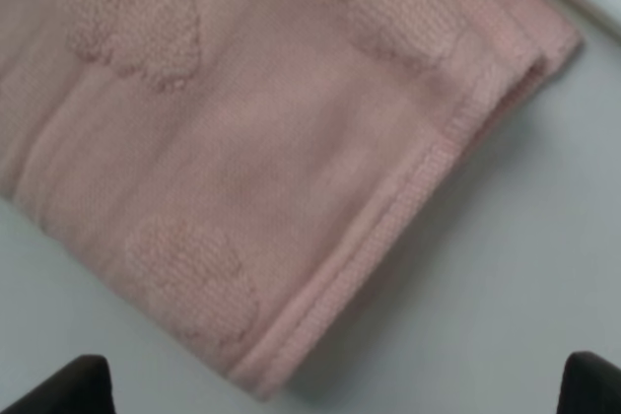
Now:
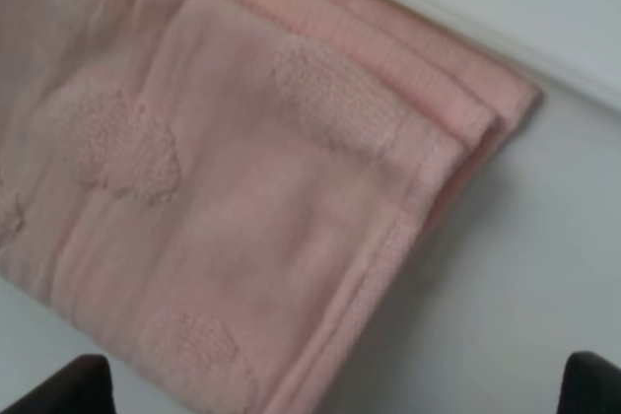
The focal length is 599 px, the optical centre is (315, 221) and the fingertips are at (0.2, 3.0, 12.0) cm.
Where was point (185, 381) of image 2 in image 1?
[174, 296]
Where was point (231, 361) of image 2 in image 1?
[232, 277]
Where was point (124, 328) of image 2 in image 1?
[107, 230]
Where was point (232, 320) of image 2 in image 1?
[238, 232]
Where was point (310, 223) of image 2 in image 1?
[341, 134]
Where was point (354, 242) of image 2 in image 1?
[386, 162]
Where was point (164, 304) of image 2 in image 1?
[160, 206]
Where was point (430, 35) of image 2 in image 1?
out of view
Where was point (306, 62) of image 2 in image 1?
out of view
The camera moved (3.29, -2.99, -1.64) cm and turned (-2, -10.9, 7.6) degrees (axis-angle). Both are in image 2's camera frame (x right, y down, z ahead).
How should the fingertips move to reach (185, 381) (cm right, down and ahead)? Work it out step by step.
In image 1: (174, 296)
Lens distortion: small
Without the rotation = (174, 296) rotated by (2, 10.9, -7.6) degrees = (300, 283)
Parallax in x = 300 - 185 = 115 px
Pixels from centre = 300 - 315 = -15 px
Depth = (focal length * move right - pixels from centre * move ahead) / parallax = (599 * 3.29 - (-15) * (-1.64)) / 115 = (1970.71 - 24.6) / 115 = 1946.11 / 115 = 16.9 cm
Right of the camera = (x - centre x) * depth / focal length = (185 - 315) * 16.9 / 599 = -3.7 cm
Down from the camera = (y - centre y) * depth / focal length = (381 - 221) * 16.9 / 599 = 4.5 cm
Offset = (right, down, depth) - fingertips = (-3.7, 4.5, 16.9) - (0.2, 3.0, 12.0) = (-3.9, 1.5, 4.9) cm
Is that point where the fingertips would close? no
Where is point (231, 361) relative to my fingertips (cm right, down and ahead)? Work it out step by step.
In image 1: (232, 277)
Lens distortion: small
Without the rotation = (232, 277) rotated by (2, 10.9, -7.6) degrees = (353, 258)
Parallax in x = 353 - 231 = 122 px
Pixels from centre = 353 - 315 = 38 px
Depth = (focal length * move right - pixels from centre * move ahead) / parallax = (599 * 3.29 - 38 * (-1.64)) / 122 = (1970.71 - (-62.32)) / 122 = 2033.03 / 122 = 16.7 cm
Right of the camera = (x - centre x) * depth / focal length = (231 - 315) * 16.7 / 599 = -2.3 cm
Down from the camera = (y - centre y) * depth / focal length = (361 - 221) * 16.7 / 599 = 3.9 cm
Offset = (right, down, depth) - fingertips = (-2.3, 3.9, 16.7) - (0.2, 3.0, 12.0) = (-2.5, 0.9, 4.7) cm
Is that point where the fingertips would close? no
